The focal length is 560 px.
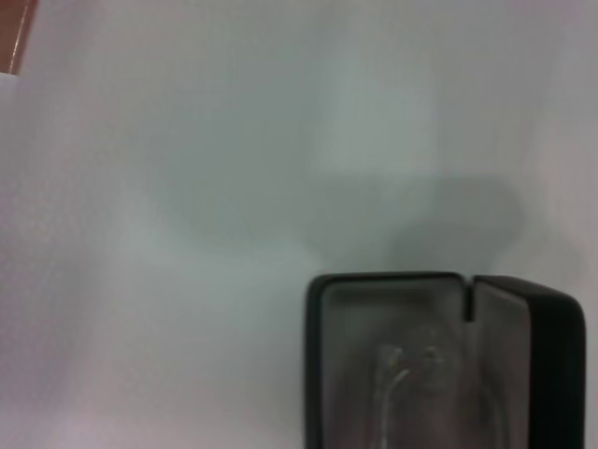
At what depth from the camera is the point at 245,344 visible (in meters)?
0.237

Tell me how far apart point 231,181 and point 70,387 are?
101 mm

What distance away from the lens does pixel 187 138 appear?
23.6 centimetres

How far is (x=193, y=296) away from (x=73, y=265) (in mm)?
48

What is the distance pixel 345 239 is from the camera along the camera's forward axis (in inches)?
9.94

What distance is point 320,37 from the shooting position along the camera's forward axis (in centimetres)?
25.7

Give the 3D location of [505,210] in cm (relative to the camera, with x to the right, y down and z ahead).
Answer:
(9.5, -0.8, 27.0)

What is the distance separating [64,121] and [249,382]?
128mm

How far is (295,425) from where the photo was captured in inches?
9.44

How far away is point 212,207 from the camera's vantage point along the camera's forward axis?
0.778 ft

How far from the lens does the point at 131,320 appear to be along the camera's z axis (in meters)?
0.225

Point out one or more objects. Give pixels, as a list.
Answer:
- clear glasses (402, 375)

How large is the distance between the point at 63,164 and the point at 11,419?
3.83 inches

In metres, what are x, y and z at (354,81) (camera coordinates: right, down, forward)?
(0.023, -0.066, 0.259)

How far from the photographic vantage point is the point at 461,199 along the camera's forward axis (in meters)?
0.266
